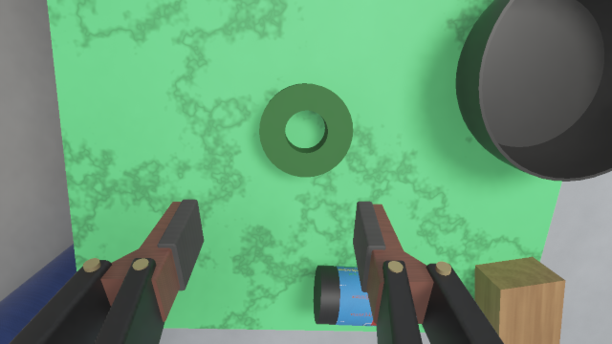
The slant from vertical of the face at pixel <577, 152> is 14 degrees.
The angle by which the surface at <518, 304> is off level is 0 degrees.
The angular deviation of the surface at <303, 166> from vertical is 90 degrees.
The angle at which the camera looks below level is 74 degrees.
